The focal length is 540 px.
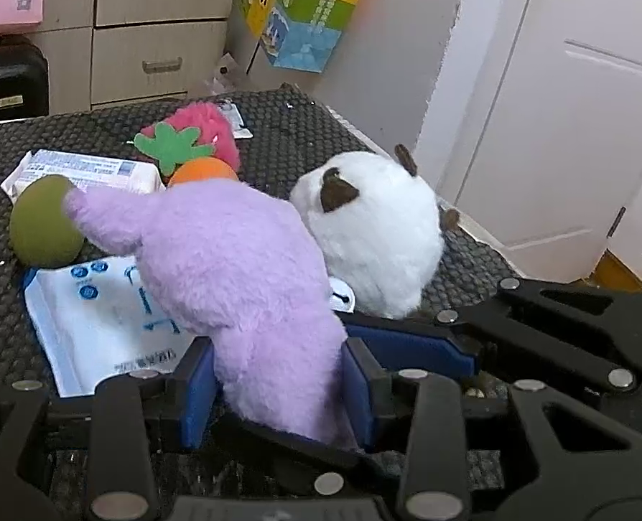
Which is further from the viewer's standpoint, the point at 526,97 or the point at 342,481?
the point at 526,97

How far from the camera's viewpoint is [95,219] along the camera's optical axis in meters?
0.156

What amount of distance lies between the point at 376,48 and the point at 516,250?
0.625 meters

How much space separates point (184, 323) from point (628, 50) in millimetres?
1167

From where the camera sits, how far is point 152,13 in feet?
3.422

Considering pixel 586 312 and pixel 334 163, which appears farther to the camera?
pixel 334 163

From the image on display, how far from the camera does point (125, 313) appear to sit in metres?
0.211

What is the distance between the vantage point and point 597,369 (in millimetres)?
133

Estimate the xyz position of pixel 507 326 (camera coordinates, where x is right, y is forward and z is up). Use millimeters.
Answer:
(58, 159, -21)

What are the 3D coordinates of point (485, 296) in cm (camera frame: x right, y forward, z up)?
(9.7, 30.7, -2.2)

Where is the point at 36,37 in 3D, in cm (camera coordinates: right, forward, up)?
(-56.5, 90.0, 44.5)

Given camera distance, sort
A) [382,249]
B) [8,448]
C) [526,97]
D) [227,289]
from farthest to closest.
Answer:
[526,97] → [382,249] → [227,289] → [8,448]

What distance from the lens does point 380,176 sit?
0.250 m

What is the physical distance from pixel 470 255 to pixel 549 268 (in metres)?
1.162

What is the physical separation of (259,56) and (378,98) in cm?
38.1

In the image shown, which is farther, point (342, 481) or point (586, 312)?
point (586, 312)

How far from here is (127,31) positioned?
1.032m

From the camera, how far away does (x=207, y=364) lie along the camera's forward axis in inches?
5.49

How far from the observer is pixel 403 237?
9.75 inches

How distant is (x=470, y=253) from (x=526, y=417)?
0.880ft

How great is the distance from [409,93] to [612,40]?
501mm

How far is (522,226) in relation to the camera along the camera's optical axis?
1153 millimetres

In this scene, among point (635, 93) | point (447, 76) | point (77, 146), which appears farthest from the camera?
point (635, 93)
